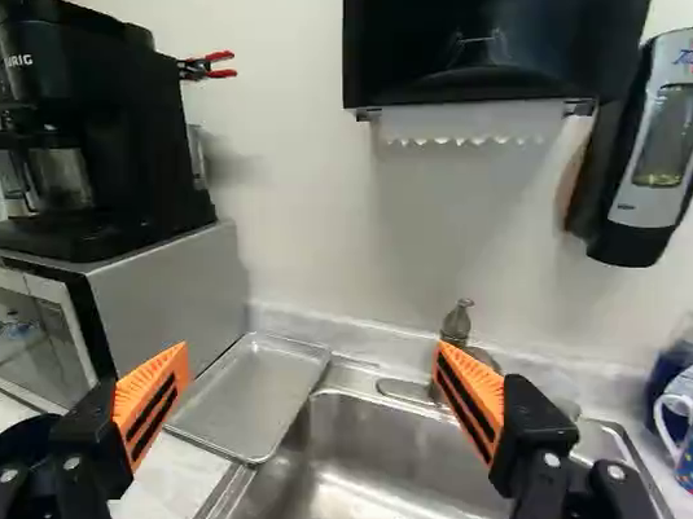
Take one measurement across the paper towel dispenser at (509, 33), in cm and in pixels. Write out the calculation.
Actual span ≈ 29.0 cm
Opposite edges: (343, 33), (640, 33)
Span in pixels = 640 - 343 = 297 px
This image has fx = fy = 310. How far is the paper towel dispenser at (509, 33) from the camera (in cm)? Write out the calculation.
Distance = focal length * actual span / span in pixels = 310 * 29.0 / 297 = 30.3 cm
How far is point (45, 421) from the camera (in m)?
0.39
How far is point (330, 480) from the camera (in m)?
0.67
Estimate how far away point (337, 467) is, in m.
0.68
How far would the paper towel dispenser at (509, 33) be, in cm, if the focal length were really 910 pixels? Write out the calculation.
Distance = focal length * actual span / span in pixels = 910 * 29.0 / 297 = 88.9 cm
